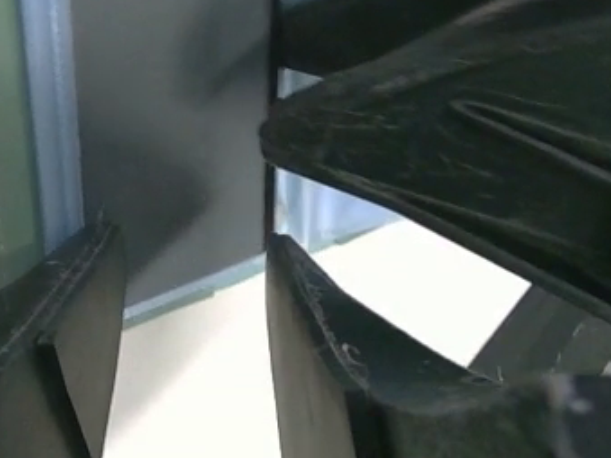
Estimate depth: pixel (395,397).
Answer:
Its depth is about 66 mm.
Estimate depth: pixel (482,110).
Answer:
Its depth is about 125 mm.
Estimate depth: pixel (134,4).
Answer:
Its depth is about 140 mm.
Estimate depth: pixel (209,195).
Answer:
Its depth is about 172 mm.
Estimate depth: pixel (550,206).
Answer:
Its depth is about 134 mm.
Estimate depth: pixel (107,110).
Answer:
Its depth is about 144 mm.
